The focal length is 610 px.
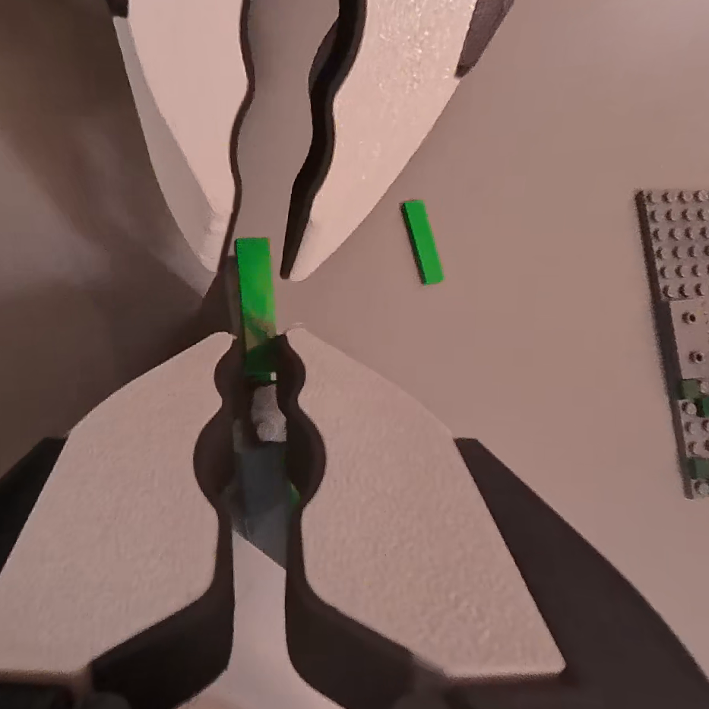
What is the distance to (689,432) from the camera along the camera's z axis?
0.272 metres

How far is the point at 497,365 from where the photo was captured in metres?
0.250

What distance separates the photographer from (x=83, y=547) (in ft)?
0.234

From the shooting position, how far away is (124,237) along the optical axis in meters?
0.204

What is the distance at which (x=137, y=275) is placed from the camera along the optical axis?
204 millimetres
